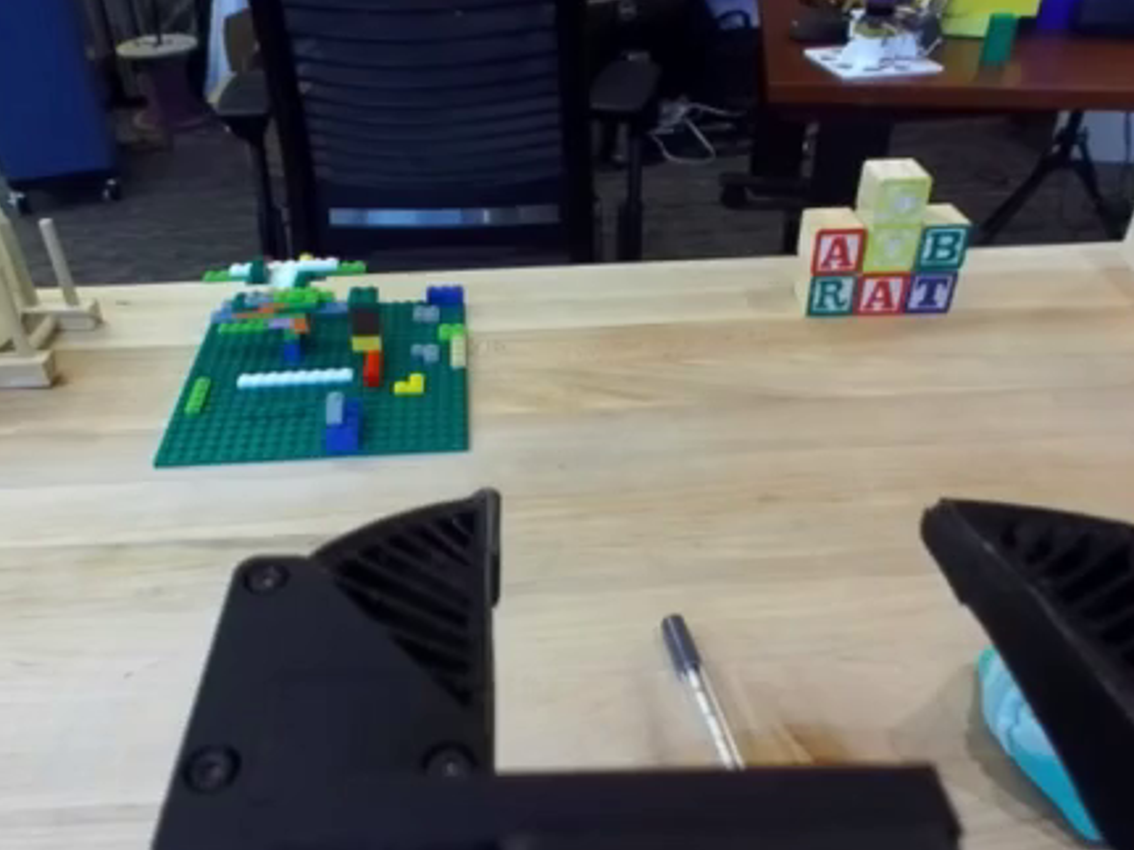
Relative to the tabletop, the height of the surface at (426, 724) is 220 millimeters.
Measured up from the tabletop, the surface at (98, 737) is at 0 millimeters.
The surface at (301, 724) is 220 millimeters above the tabletop.
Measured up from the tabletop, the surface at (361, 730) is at 220 millimeters.
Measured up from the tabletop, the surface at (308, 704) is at 220 millimeters.
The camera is 293 millimeters above the tabletop.
